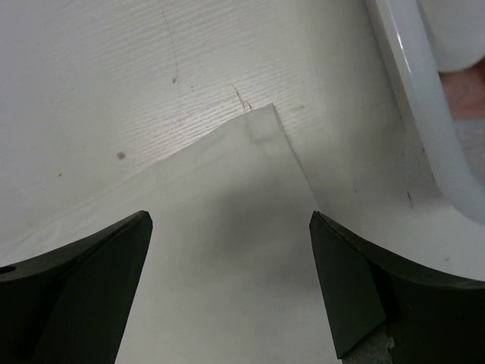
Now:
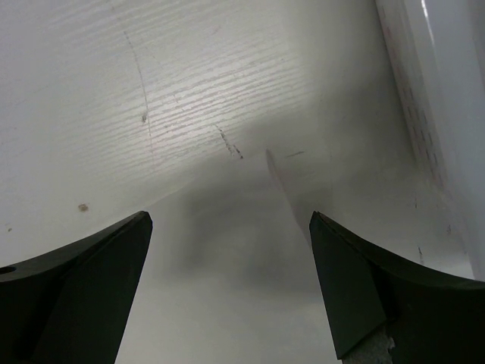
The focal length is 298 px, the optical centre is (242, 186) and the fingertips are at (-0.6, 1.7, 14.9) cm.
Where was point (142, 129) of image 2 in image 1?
[173, 89]
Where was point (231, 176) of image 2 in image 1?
[244, 128]
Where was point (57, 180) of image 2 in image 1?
[101, 131]
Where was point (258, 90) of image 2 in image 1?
[266, 57]
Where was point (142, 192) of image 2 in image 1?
[171, 142]
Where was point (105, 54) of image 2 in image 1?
[146, 30]
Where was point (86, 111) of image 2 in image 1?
[128, 73]
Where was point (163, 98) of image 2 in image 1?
[191, 64]
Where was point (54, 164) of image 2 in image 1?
[100, 118]
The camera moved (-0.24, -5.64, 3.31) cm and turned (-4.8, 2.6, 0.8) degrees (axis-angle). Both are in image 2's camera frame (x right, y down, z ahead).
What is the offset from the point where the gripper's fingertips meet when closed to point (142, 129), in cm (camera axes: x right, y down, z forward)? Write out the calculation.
In image 1: (173, 89)
Lens distortion: small
With the camera's turn undone = (173, 89) rotated by (4.8, -2.6, -0.8) degrees = (155, 60)
Parallax in y = 60 - 129 = -69 px
Pixels from centre = 60 - 186 = -126 px
Depth = (focal length * move down - pixels from centre * move ahead) / parallax = (298 * (-5.64) - (-126) * 3.31) / (-69) = (-1680.72 - (-417.06)) / (-69) = -1263.66 / (-69) = 18.3 cm
Right of the camera = (x - centre x) * depth / focal length = (142 - 242) * 18.3 / 298 = -6.1 cm
Down from the camera = (y - centre y) * depth / focal length = (129 - 186) * 18.3 / 298 = -3.5 cm
From the fingertips = (right, down, depth) - fingertips = (-6.1, -3.5, 18.3) - (-0.6, 1.7, 14.9) = (-5.5, -5.2, 3.4) cm
Between the fingers? no
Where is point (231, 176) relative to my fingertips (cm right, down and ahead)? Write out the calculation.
In image 1: (244, 128)
Lens distortion: small
With the camera's turn undone = (244, 128) rotated by (4.8, -2.6, -0.8) degrees = (229, 102)
Parallax in y = 102 - 176 = -74 px
Pixels from centre = 102 - 186 = -84 px
Depth = (focal length * move down - pixels from centre * move ahead) / parallax = (298 * (-5.64) - (-84) * 3.31) / (-74) = (-1680.72 - (-278.04)) / (-74) = -1402.68 / (-74) = 19.0 cm
Right of the camera = (x - centre x) * depth / focal length = (231 - 242) * 19.0 / 298 = -0.7 cm
Down from the camera = (y - centre y) * depth / focal length = (176 - 186) * 19.0 / 298 = -0.6 cm
From the fingertips = (right, down, depth) - fingertips = (-0.7, -0.6, 19.0) - (-0.6, 1.7, 14.9) = (-0.1, -2.3, 4.1) cm
Between the fingers? no
